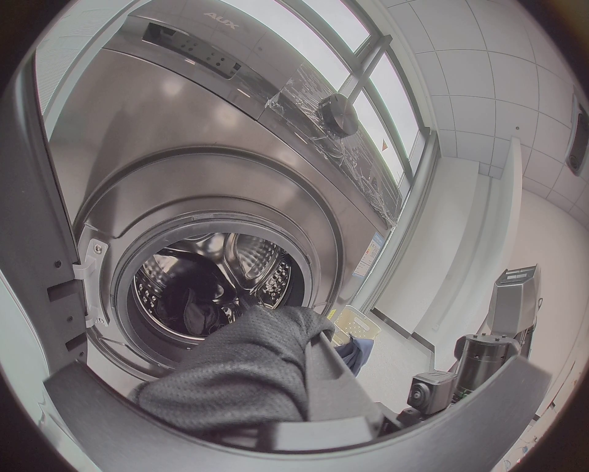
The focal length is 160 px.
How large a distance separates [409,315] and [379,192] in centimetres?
238.4

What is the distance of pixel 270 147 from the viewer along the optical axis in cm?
15.6

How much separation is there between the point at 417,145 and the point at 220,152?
276.2cm

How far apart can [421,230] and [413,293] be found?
2.928 feet

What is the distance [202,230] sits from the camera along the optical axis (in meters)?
0.16

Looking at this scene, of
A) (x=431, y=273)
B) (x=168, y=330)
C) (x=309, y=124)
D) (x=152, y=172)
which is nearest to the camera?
(x=152, y=172)

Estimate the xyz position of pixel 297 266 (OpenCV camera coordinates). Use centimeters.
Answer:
(0.6, 5.1, 25.6)

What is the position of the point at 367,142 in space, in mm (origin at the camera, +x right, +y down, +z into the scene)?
(122, -154, 227)

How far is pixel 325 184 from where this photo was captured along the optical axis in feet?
0.68

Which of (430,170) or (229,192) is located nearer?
(229,192)

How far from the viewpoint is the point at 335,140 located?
184 mm

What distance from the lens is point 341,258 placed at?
295mm

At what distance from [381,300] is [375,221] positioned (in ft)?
7.60

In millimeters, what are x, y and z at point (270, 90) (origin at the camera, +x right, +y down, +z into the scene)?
(-24, -147, 126)

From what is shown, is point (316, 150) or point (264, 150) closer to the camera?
point (264, 150)

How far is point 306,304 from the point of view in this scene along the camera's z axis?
29.4 cm

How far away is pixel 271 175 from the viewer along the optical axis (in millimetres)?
181

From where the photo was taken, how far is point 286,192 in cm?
19.9

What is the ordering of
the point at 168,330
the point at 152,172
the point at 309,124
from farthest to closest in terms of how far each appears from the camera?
the point at 168,330 > the point at 309,124 > the point at 152,172

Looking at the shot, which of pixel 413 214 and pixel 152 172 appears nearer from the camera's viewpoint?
pixel 152 172

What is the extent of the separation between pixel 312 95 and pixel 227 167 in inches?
5.16

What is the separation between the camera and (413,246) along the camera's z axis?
6.358ft

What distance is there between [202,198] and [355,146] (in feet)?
0.72
